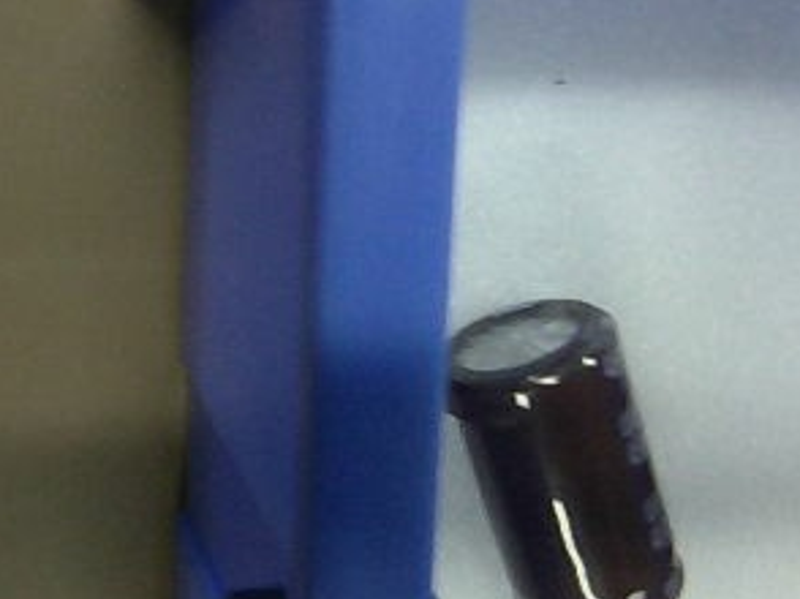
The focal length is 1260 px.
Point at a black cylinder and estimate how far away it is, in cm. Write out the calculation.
Location: (545, 412)
Edge pixels: (482, 495), (645, 451)
Size in pixels = √((645 − 482)² + (495 − 451)²) = 169 px
Actual size ≈ 2.9 cm
Depth = focal length × actual size / size in pixels = 1260 × 2.9 / 169 = 21.6 cm
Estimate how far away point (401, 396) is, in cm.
11.2
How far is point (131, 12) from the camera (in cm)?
23.2
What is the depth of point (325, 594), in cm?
11.5
